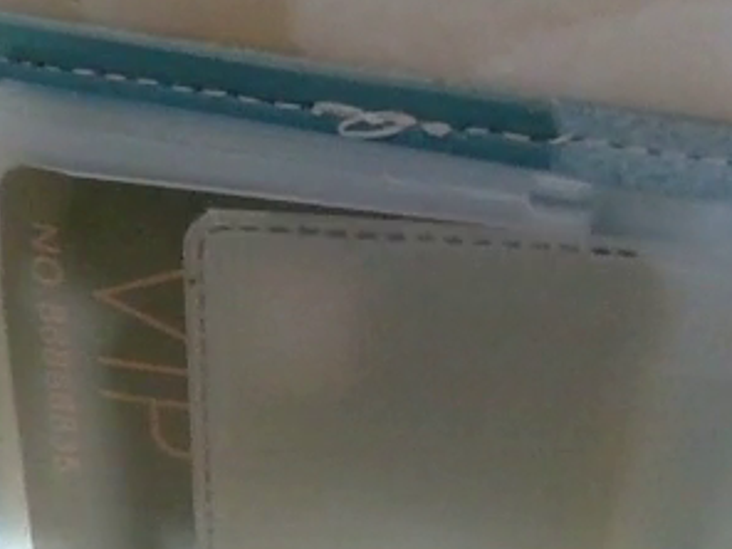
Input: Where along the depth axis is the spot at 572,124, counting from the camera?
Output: 76 mm.
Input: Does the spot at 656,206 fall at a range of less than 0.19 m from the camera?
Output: Yes.
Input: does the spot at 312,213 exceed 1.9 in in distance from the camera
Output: Yes.
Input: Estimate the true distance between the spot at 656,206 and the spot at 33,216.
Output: 52 mm.
